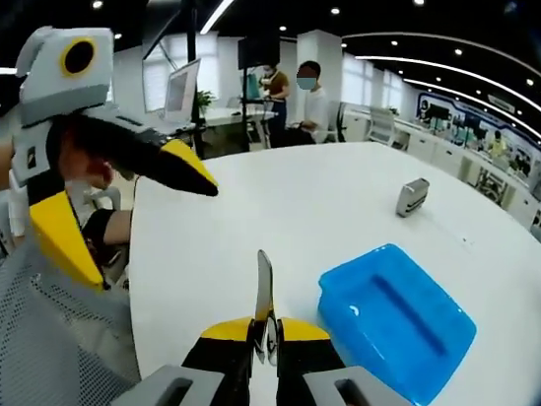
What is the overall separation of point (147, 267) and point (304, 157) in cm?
57.8

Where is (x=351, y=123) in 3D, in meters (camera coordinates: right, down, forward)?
(1.238, -1.228, 2.868)

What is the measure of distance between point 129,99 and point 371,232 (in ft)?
14.411

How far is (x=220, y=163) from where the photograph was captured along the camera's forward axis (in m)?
0.633

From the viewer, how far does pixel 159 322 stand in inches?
7.21

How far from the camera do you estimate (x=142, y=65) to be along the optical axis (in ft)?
9.003

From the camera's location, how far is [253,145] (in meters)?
2.369

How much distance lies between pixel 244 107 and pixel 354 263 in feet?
5.530

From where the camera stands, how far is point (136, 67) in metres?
2.703

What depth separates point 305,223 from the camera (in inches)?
14.14

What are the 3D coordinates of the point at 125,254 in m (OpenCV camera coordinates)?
(-0.509, 0.174, 0.588)

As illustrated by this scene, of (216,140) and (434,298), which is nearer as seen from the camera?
(434,298)

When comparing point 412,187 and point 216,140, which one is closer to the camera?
point 412,187

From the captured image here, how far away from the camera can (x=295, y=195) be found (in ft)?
1.462

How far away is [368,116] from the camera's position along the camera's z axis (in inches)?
107.32

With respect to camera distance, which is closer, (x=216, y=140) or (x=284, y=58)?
(x=216, y=140)

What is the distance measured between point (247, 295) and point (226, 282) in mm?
35

